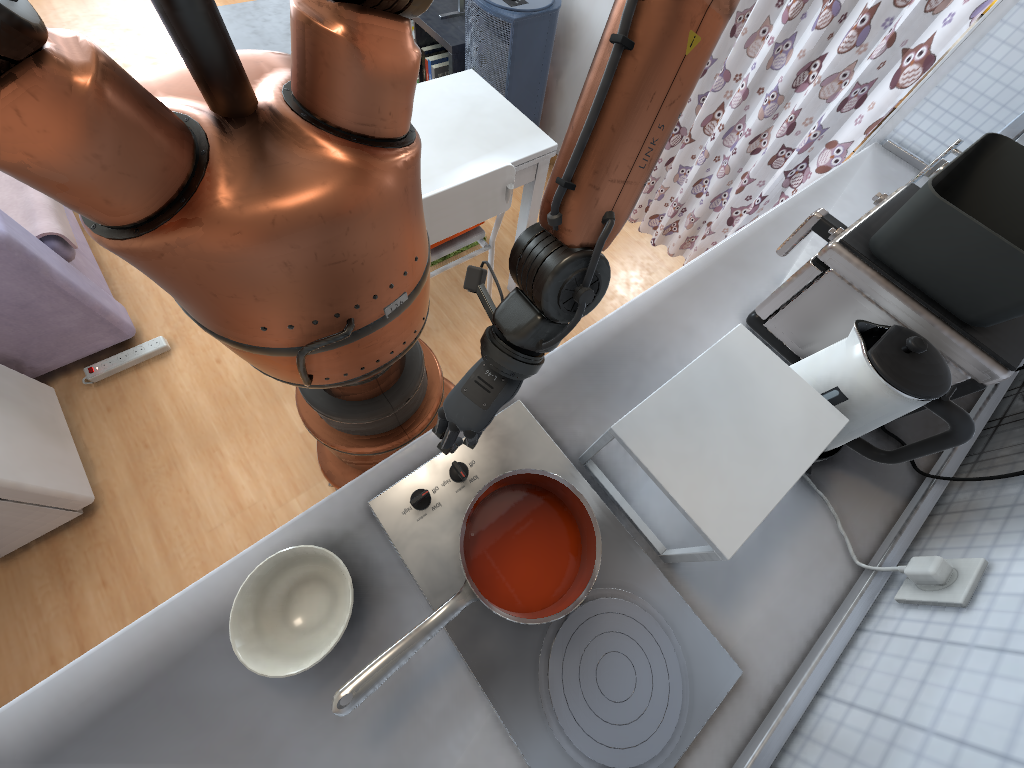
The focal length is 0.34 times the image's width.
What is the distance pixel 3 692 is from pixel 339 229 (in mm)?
1712

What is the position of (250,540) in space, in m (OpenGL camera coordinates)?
(-0.879, -0.526, -1.293)

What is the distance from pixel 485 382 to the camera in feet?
1.235

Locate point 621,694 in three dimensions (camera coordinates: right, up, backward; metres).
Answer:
(0.141, -0.398, -0.494)

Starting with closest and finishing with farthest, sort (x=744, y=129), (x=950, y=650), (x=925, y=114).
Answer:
(x=950, y=650) → (x=925, y=114) → (x=744, y=129)

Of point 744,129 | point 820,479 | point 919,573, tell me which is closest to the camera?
point 919,573

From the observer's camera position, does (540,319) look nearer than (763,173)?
Yes

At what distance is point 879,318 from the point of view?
2.008ft

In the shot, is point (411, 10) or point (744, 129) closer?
point (411, 10)

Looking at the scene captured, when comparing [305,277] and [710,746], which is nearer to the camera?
[305,277]

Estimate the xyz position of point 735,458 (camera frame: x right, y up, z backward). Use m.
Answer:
(0.290, -0.097, -0.499)

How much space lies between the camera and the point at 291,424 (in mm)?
1478

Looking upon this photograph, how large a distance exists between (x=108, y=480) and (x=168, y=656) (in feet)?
4.230

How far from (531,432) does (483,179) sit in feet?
2.638

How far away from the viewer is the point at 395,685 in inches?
18.96

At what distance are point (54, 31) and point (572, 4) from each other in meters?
2.137

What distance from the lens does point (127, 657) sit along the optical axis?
46.3 cm

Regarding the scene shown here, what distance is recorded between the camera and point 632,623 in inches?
20.88

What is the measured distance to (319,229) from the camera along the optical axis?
41.4cm

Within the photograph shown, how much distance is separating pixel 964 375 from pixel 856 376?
181 millimetres

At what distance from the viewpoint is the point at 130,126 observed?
1.088ft

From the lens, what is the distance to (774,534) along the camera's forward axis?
2.042ft

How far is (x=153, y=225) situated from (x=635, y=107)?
0.452 m
